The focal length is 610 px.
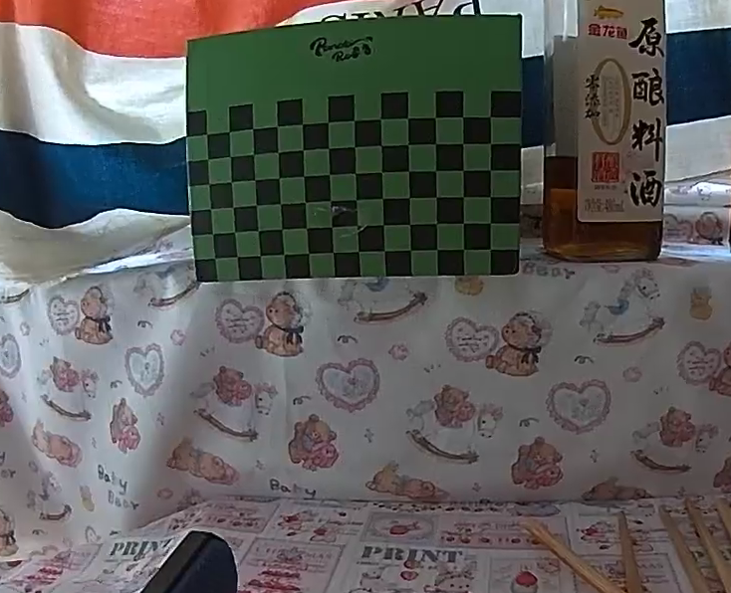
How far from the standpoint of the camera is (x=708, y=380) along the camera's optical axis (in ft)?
1.012

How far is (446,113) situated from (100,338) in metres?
0.251

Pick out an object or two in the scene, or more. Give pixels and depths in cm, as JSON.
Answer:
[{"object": "cooking wine bottle", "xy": [606, 95], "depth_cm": 30.2}, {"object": "green checkered box", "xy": [357, 149], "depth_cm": 29.6}]

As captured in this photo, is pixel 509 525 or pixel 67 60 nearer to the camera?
pixel 509 525

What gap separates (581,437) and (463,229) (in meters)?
0.139

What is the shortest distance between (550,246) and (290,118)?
0.162 meters

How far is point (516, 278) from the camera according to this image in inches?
12.52

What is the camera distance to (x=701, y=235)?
15.57 inches

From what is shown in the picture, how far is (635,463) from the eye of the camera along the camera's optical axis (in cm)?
32.3

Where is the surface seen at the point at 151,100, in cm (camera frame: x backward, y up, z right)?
(-38.0, 13.1, -14.7)

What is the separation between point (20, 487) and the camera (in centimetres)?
40.8

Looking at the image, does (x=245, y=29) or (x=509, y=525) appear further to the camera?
(x=245, y=29)

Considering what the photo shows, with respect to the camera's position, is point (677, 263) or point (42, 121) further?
point (42, 121)

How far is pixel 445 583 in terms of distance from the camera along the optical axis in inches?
10.82

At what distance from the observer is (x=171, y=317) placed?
0.353 m

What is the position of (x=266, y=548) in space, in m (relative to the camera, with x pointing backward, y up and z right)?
(-0.316, -0.136, -0.059)

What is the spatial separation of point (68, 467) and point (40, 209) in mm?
179

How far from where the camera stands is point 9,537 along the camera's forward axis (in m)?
0.390
